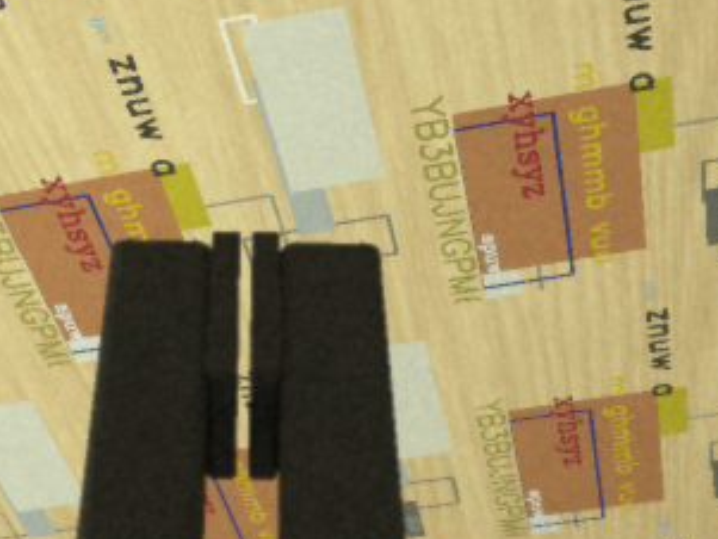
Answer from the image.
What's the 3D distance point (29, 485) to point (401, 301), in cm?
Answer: It comes to 20.2 cm.
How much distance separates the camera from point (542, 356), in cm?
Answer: It's 55.4 cm away.
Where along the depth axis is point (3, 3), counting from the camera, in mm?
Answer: Close to 415 mm.
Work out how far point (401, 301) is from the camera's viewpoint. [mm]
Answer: I'd estimate 526 mm.
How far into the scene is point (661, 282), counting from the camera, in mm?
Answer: It's roughly 525 mm from the lens.
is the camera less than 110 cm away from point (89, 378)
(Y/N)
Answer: Y
